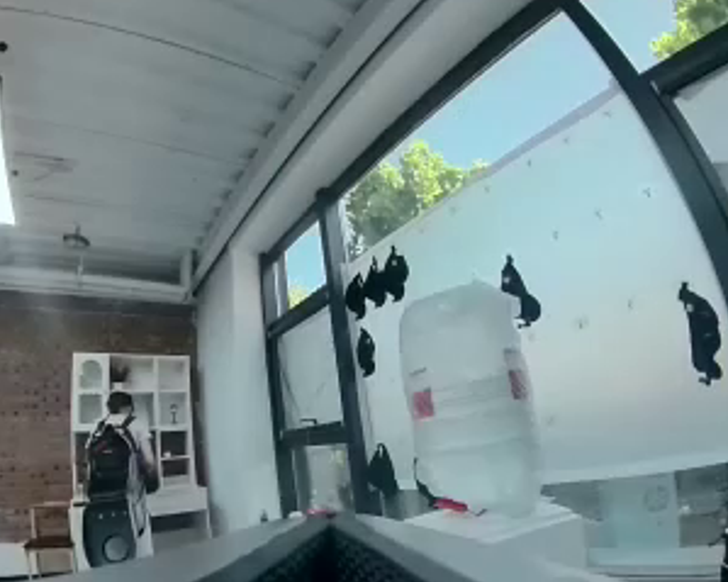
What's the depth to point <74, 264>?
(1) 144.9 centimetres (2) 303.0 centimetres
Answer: 2
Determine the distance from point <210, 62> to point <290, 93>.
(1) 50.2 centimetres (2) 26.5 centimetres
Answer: 1
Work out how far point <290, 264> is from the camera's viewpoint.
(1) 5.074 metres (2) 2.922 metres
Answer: 2
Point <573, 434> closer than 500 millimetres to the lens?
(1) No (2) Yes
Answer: 1
